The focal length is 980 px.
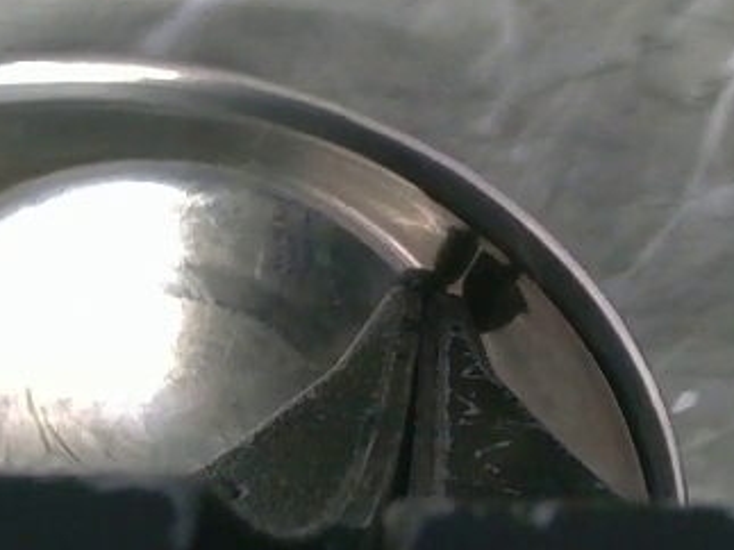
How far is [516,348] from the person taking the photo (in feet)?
0.476

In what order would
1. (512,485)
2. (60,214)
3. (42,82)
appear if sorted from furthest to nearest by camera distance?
(60,214) > (42,82) > (512,485)

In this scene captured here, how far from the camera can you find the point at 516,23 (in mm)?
136

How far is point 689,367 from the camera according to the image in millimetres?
160

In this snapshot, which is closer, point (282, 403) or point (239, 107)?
point (239, 107)

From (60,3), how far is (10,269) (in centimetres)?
3.8

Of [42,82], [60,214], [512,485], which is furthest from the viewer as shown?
[60,214]

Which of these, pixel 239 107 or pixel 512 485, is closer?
pixel 512 485

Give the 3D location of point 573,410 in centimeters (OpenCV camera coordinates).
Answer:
(3.1, 2.0, 14.5)

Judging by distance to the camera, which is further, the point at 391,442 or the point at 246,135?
the point at 246,135

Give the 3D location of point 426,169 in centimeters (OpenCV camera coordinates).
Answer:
(0.8, -1.4, 12.5)

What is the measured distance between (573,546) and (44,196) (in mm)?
121

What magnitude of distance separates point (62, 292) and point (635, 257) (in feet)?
0.282

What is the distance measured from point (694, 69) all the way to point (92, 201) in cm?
8.9

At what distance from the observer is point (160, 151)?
0.136m

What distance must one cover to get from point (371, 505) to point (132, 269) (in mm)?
81

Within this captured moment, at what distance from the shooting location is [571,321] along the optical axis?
13.4 centimetres

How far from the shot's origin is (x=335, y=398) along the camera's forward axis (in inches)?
3.97

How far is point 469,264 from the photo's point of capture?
13.9cm

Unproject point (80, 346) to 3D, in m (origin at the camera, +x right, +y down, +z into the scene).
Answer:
(-0.041, 0.010, 0.149)

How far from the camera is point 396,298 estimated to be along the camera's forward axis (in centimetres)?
13.8

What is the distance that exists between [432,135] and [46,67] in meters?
0.053

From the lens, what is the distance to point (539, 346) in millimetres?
142
